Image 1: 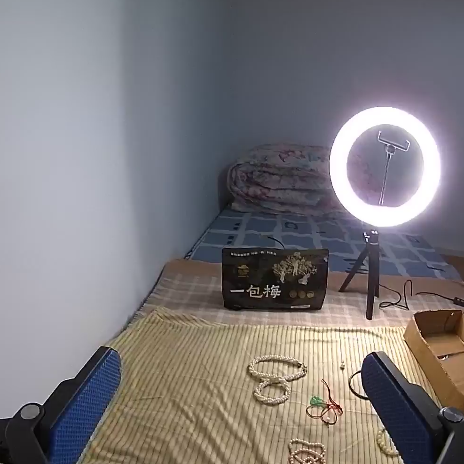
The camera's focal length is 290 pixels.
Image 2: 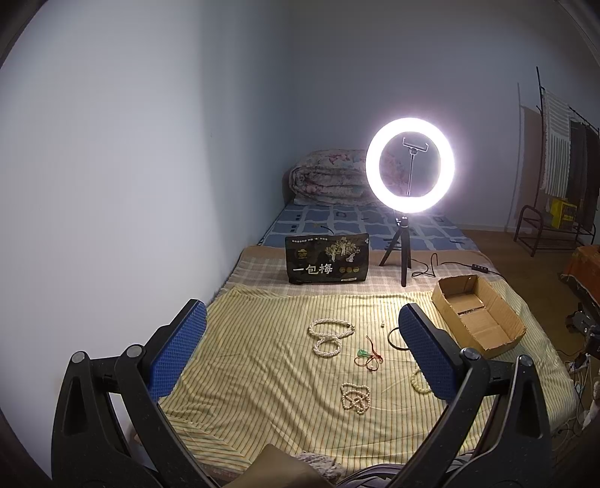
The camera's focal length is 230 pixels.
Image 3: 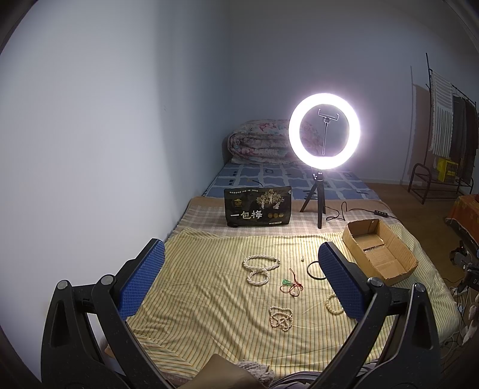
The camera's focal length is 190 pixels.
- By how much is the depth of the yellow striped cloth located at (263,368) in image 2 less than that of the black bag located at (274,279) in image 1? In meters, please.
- 0.237 m
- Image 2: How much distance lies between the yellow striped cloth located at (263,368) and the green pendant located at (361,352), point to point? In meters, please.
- 0.207 m
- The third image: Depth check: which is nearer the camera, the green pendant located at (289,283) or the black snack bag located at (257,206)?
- The green pendant
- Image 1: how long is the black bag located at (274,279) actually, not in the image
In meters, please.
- 0.240 m
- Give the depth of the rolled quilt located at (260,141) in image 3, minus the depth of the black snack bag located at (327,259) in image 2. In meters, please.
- 0.698 m
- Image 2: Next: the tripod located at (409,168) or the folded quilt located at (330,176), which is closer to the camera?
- The tripod
